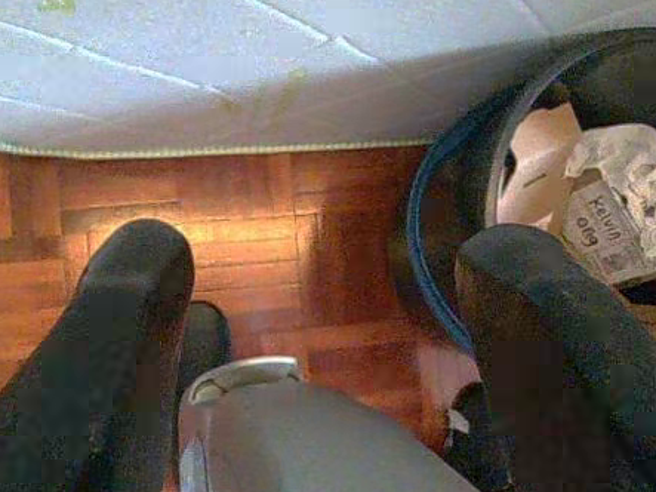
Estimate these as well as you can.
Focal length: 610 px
### Camera-to-spot at 607,231 range in centimeters? Just the number.
57.8

### Let me know the depth of the spot at 31,200. Give it in centimeters. Just the number.
58.4

### How far into the scene is the spot at 479,95, counting from the camera in centimeters? Just the number.
52.5

### I want to know how far the spot at 399,331 is from the spot at 31,200. Give it in centimeters. Just the number.
40.8

### distance from camera to the spot at 61,160 in centimeters? Just the number.
59.2

### Is the spot at 147,134 less than 80 cm out from the lens? True or false?
True.

### distance camera the spot at 107,205
Give it in centimeters. Just the number.
60.1

